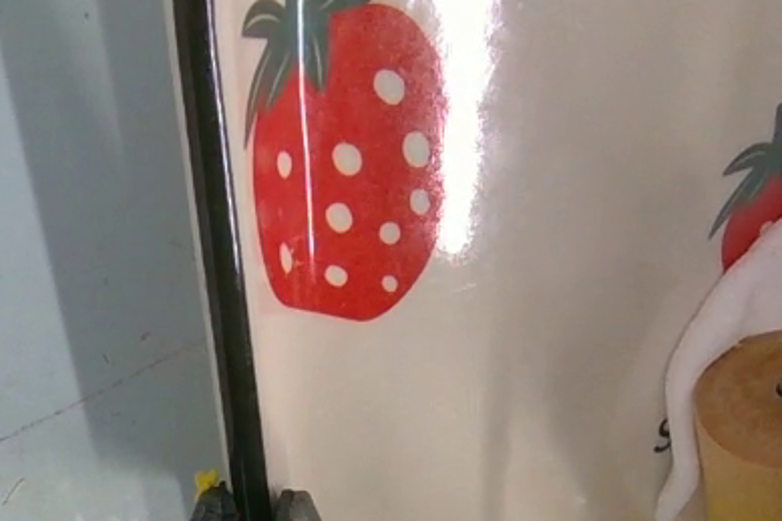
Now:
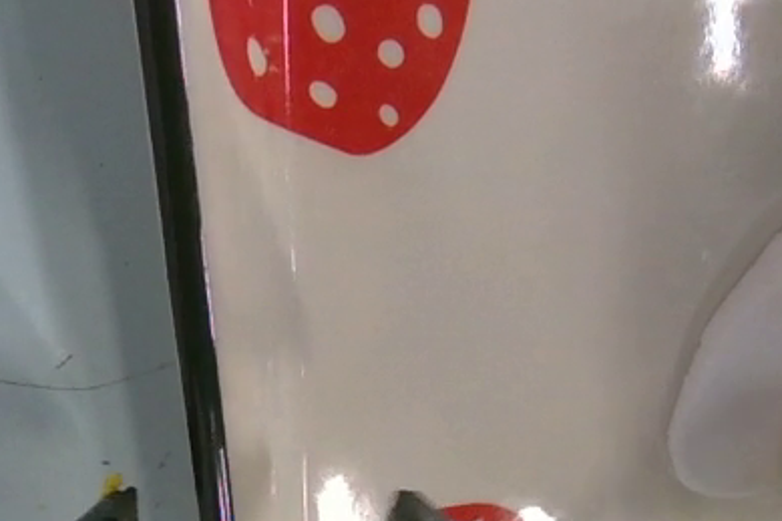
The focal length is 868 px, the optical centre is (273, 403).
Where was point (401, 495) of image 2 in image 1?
moved
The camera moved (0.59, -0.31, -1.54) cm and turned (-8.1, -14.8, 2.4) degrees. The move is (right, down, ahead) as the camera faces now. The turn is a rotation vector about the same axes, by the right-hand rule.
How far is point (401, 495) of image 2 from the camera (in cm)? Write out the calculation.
In image 1: it moved, so can't triangulate
Depth ≈ 14.1 cm
